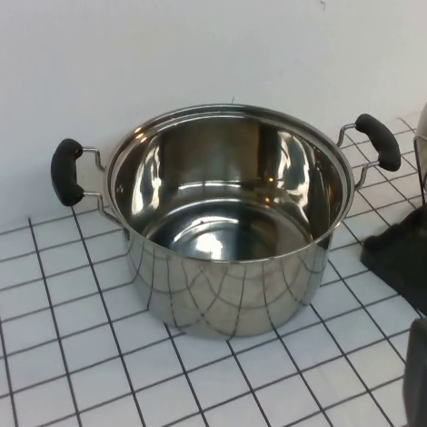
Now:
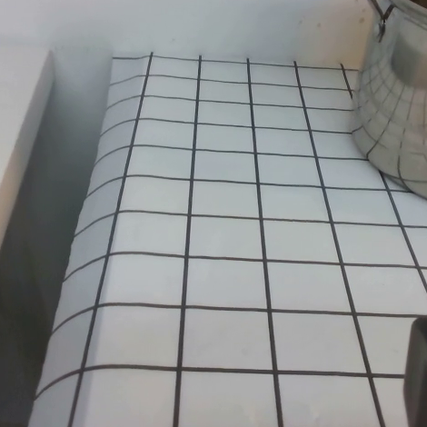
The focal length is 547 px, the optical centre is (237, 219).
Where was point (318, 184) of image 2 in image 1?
[117, 354]
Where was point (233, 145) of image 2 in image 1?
[38, 337]
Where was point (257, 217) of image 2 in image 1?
[74, 413]
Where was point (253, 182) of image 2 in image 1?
[63, 373]
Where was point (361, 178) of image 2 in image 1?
[148, 332]
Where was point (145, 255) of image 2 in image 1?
out of view
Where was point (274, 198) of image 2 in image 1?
[85, 384]
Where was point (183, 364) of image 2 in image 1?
out of view
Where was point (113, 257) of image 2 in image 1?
out of view
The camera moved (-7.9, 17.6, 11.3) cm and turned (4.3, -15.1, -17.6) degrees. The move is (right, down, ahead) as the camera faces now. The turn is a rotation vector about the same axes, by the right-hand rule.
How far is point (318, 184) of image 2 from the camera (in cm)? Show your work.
In image 1: (117, 354)
Lens distortion: small
Without the rotation = (117, 354) rotated by (-4.3, 15.1, 17.6) degrees = (219, 372)
Parallax in y = 372 - 184 = 188 px
Pixels from centre = 372 - 219 = 153 px
Depth = (focal length * move down - pixels from centre * move ahead) / parallax = (547 * 17.6 - 153 * 11.3) / 188 = (9627.2 - 1728.9) / 188 = 7898.3 / 188 = 42.0 cm
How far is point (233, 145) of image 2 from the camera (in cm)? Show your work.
In image 1: (38, 337)
Lens distortion: small
Without the rotation = (38, 337) rotated by (-4.3, 15.1, 17.6) degrees = (156, 330)
Parallax in y = 330 - 145 = 185 px
Pixels from centre = 330 - 219 = 111 px
Depth = (focal length * move down - pixels from centre * move ahead) / parallax = (547 * 17.6 - 111 * 11.3) / 185 = (9627.2 - 1254.3) / 185 = 8372.9 / 185 = 45.3 cm
